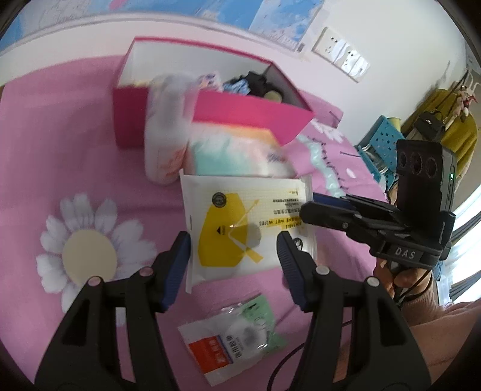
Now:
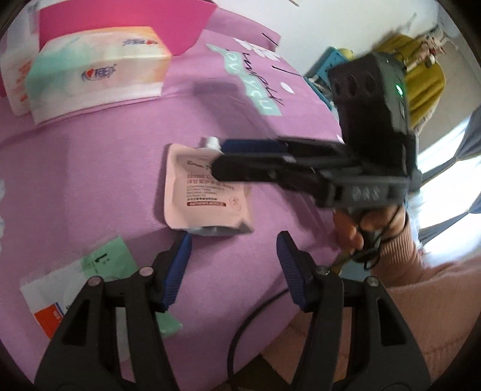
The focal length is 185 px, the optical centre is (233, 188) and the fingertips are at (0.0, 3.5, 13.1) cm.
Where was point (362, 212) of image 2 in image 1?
[399, 270]
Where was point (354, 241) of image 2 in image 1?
[389, 292]
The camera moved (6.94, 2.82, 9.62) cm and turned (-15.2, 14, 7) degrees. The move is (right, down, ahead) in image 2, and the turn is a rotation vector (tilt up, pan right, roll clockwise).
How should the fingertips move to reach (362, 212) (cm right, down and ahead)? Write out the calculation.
In image 1: (399, 270)
Lens distortion: too large to triangulate
Estimated depth ≈ 14.1 cm
Right of the camera ≈ 12.1 cm
Down from the camera ≈ 2.2 cm
Offset = (right, down, depth) - fingertips = (12.1, 2.2, 14.1) - (0.0, 3.5, 13.1) = (12.1, -1.3, 1.0) cm
Would the fingertips close on that exact spot? no
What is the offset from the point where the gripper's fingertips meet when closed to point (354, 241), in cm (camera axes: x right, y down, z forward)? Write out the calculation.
In image 1: (389, 292)
Lens distortion: too large to triangulate
Estimated depth ≈ 15.4 cm
Right of the camera ≈ 12.4 cm
Down from the camera ≈ 5.3 cm
Offset = (right, down, depth) - fingertips = (12.4, 5.3, 15.4) - (0.0, 3.5, 13.1) = (12.4, 1.8, 2.3) cm
Would the fingertips close on that exact spot? no
